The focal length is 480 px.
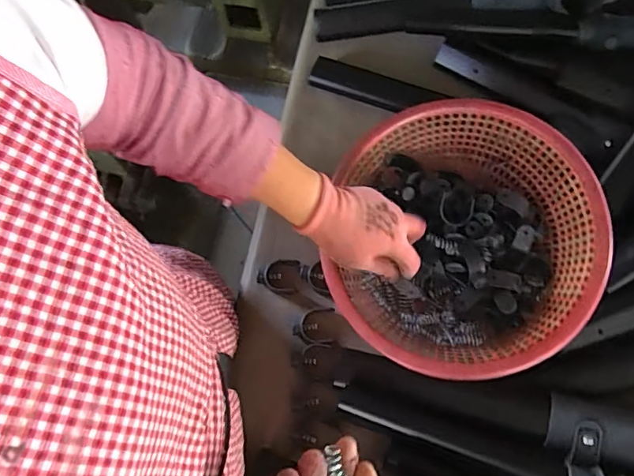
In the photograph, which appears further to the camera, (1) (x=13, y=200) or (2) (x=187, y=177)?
(2) (x=187, y=177)

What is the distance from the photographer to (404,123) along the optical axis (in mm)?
544

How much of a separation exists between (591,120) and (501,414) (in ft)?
1.33

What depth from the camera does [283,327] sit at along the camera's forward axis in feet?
1.93

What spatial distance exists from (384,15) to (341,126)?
0.19 meters

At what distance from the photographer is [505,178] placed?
598 millimetres

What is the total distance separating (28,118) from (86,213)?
0.04m

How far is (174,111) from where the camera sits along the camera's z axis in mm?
381

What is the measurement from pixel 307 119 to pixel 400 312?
289 millimetres

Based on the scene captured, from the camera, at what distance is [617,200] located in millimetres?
553

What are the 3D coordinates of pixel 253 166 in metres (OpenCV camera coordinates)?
(-0.053, -0.061, 0.410)

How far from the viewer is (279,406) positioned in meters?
0.56

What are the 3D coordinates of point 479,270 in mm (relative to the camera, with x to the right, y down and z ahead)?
(187, 37, 534)

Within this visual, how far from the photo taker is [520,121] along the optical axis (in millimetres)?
520

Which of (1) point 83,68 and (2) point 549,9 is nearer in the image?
(1) point 83,68

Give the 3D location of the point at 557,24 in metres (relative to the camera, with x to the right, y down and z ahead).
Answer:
(0.324, -0.287, 0.607)

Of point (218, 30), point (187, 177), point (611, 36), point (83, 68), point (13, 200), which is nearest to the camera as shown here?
point (13, 200)

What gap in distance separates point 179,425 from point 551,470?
1.259 feet

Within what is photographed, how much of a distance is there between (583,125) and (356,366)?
450mm

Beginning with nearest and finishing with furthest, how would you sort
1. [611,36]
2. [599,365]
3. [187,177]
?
[187,177]
[599,365]
[611,36]

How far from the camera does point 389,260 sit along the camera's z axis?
0.50 meters

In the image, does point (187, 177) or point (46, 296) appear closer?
point (46, 296)

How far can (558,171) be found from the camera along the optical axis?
1.730 feet
